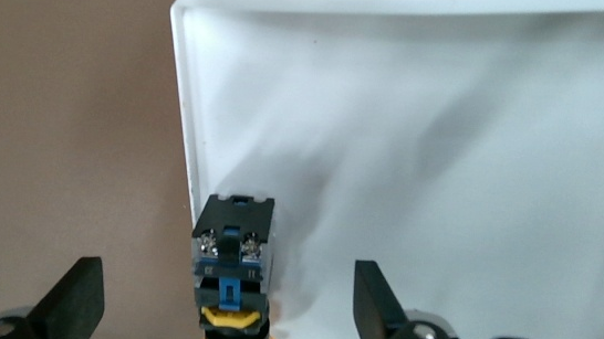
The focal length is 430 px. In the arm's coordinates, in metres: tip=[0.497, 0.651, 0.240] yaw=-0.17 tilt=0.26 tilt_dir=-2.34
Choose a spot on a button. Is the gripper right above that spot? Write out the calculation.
Button: pixel (231, 292)
Spot straight below the gripper: (237, 254)
Offset right in the picture ≈ -0.003 m
Offset up in the picture ≈ -0.020 m
Picture right, in the arm's axes = (cos(yaw), sin(yaw)) = (cos(-0.17), sin(-0.17)) = (0.986, -0.169)
Picture up, in the arm's axes = (-sin(yaw), cos(yaw)) = (0.169, 0.986)
Move = offset right × picture right + offset up × picture up = -0.003 × (0.986, -0.169) + (-0.020) × (0.169, 0.986) = (-0.006, -0.019) m
Target = tip + move = (0.497, 0.651) + (-0.006, -0.019) = (0.491, 0.632) m
Length of the move = √((-0.006)² + (-0.019)²) = 0.01992 m
Lined up (within 0.02 m)? 0.01992 < 0.02, so yes
